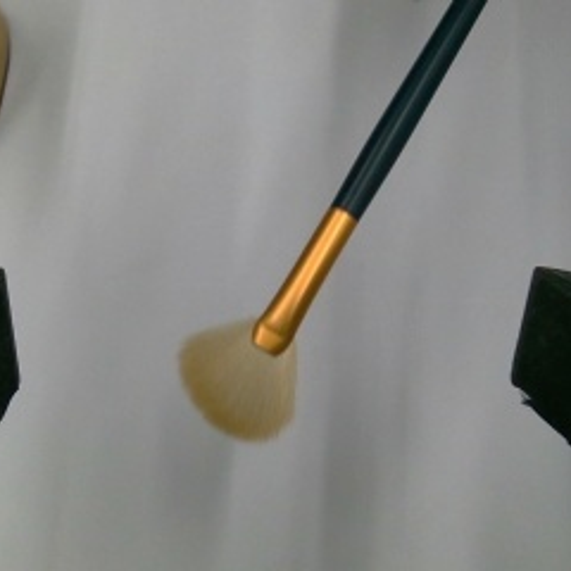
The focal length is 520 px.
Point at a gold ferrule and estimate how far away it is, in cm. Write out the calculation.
Position in the image: (274, 327)
Edges: (263, 349), (348, 215)
Size in pixels = √((348 − 263)² + (349 − 215)²) = 159 px
Actual size ≈ 3.5 cm
Depth = focal length × actual size / size in pixels = 520 × 3.5 / 159 = 11.4 cm
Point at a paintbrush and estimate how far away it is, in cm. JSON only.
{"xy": [236, 358], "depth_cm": 11.7}
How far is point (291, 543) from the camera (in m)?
0.17
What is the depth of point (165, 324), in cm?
19.8
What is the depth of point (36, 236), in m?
0.22
